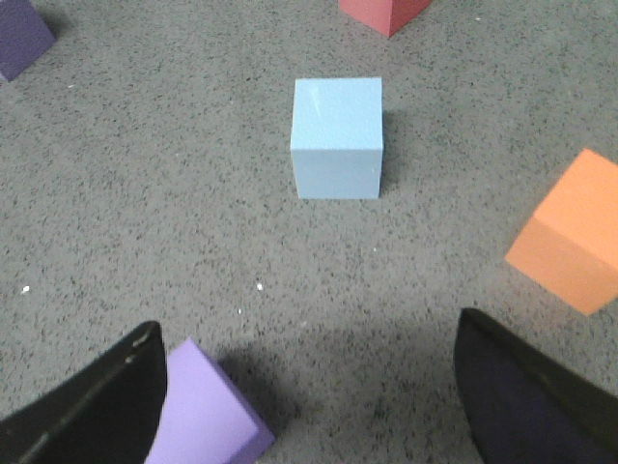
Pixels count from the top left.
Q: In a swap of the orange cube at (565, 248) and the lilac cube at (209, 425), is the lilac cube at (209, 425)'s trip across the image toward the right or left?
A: right
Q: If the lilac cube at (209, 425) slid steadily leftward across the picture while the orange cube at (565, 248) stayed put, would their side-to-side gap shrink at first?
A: no
